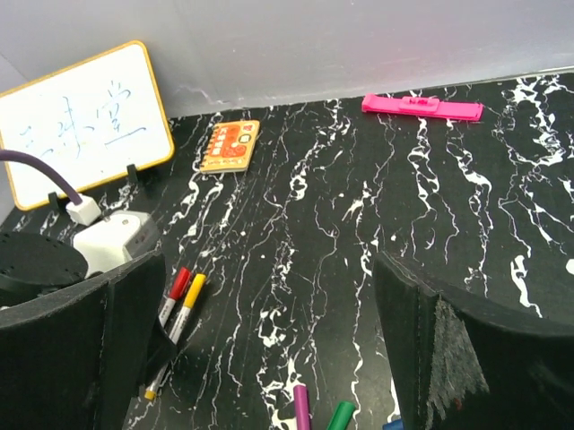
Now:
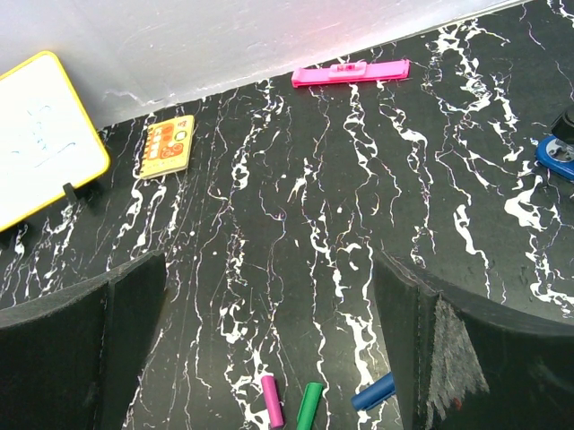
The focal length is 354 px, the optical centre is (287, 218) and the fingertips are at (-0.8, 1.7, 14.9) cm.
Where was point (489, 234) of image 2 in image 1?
[546, 289]
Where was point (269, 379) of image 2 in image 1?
[302, 389]
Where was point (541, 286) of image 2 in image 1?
out of view
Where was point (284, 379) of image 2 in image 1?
[316, 392]
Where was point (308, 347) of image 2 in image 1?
[344, 365]
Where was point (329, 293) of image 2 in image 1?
[373, 317]
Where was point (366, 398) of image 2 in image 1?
[397, 427]
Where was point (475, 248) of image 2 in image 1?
[530, 301]
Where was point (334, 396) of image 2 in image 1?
[365, 420]
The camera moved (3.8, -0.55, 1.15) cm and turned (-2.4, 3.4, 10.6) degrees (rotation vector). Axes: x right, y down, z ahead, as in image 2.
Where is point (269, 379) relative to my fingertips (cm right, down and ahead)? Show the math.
Match in image 1: (302, 389)
Lens distortion: small
Without the rotation = (302, 389) rotated by (2.4, -3.4, -10.6) degrees = (310, 367)
Disparity in x = 310 - 269 = 41 px
Pixels from centre = 310 - 287 = 23 px
Depth = (focal length * move right - pixels from centre * move ahead) / disparity = (354 * 3.8 - 23 * 1.15) / 41 = (1345.2 - 26.45) / 41 = 1318.75 / 41 = 32.2 cm
Right of the camera ≈ -1.7 cm
Down from the camera ≈ 14.8 cm
Offset = (right, down, depth) - fingertips = (-1.7, 14.8, 32.2) - (-0.8, 1.7, 14.9) = (-0.9, 13.1, 17.3) cm
Between the fingers? no
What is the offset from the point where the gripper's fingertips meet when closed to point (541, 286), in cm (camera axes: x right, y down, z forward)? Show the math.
Match in image 1: out of view, so can't triangulate
Depth ≈ 28.9 cm
Right of the camera ≈ 21.0 cm
Down from the camera ≈ 5.6 cm
Offset = (right, down, depth) - fingertips = (21.0, 5.6, 28.9) - (-0.8, 1.7, 14.9) = (21.8, 3.9, 14.0) cm
Between the fingers? no
